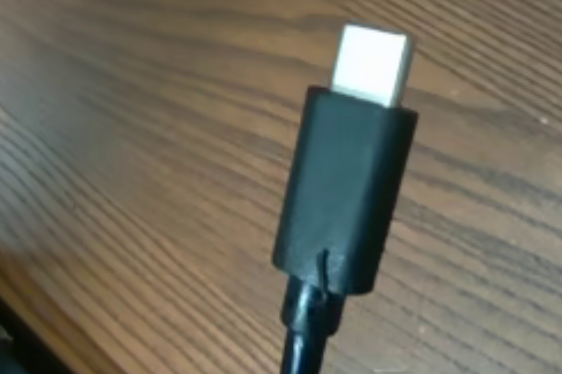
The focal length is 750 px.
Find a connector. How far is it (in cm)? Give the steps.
Location: (354, 143)
Opposite edges: (317, 288), (381, 30)
Apparent size = sqrt((381 - 317)**2 + (288 - 30)**2) = 266 px
True size ~ 2.9 cm
Distance = focal length * true size / apparent size = 750 * 2.9 / 266 = 8.2 cm
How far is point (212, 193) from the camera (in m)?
0.314
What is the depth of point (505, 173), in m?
0.252
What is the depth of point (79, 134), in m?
0.354
